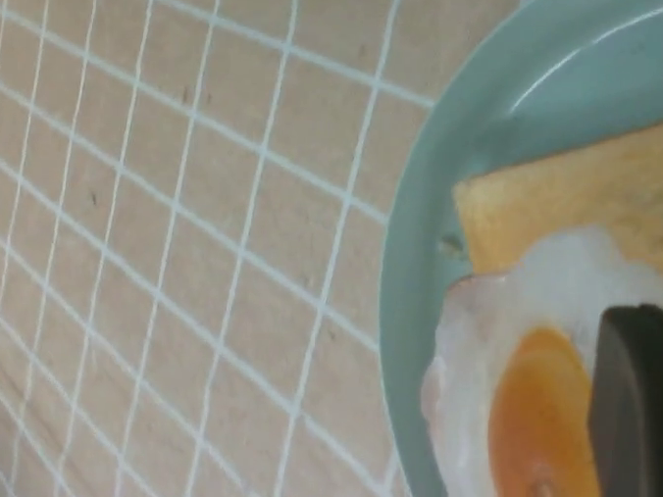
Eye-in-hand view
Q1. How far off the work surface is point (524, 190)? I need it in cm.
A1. Its height is 1.9 centimetres.

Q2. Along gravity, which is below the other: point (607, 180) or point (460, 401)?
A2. It's point (607, 180).

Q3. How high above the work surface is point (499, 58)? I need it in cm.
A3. It's 1.6 centimetres up.

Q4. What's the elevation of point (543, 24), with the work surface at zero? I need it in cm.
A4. It's 1.5 centimetres up.

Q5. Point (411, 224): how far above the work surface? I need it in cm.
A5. It's 1.6 centimetres up.

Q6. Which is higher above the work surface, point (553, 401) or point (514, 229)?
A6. It's point (553, 401).

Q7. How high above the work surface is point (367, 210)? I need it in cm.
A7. Its height is 0.0 centimetres.

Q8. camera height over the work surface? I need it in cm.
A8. It's 20.6 centimetres up.

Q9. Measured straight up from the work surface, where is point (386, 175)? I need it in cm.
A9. It's 0.0 centimetres up.

